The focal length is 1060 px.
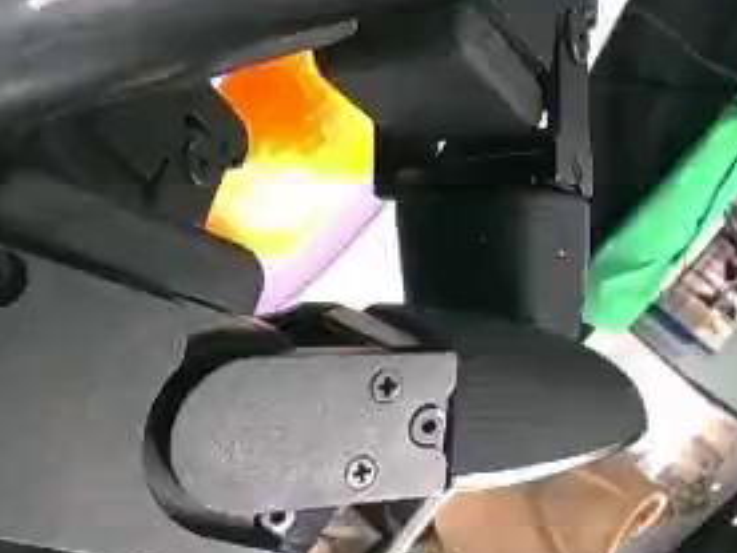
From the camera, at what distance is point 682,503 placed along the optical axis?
605.3cm

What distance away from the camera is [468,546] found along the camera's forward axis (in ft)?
5.15

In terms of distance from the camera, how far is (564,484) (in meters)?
1.55

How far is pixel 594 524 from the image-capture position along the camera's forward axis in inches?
60.05
